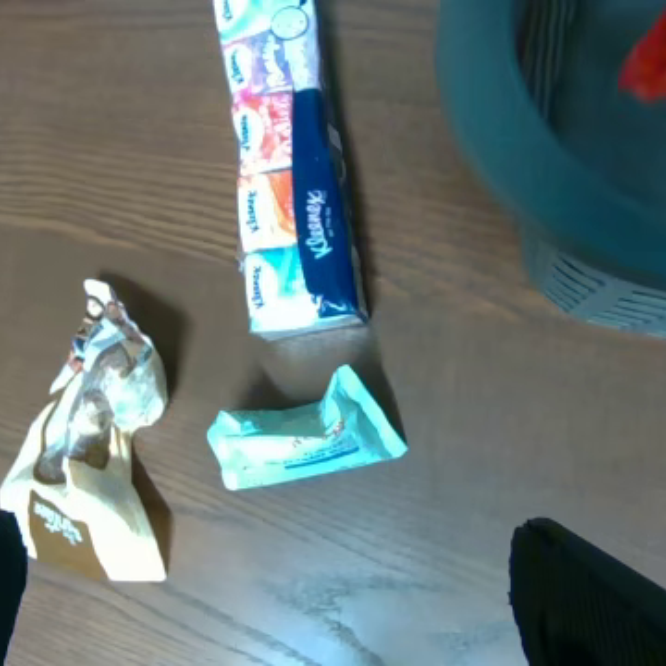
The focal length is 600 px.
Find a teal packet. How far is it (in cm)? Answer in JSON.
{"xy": [276, 446], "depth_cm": 38.3}
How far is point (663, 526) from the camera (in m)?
0.359
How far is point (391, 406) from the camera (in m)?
0.416
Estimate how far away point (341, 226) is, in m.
0.387
